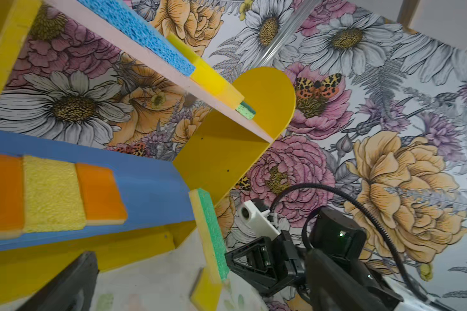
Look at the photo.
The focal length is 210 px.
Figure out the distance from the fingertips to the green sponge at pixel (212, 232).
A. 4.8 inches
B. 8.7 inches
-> B. 8.7 inches
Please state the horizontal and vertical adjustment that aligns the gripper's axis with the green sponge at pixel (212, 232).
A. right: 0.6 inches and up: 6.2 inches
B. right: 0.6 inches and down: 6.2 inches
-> B. right: 0.6 inches and down: 6.2 inches
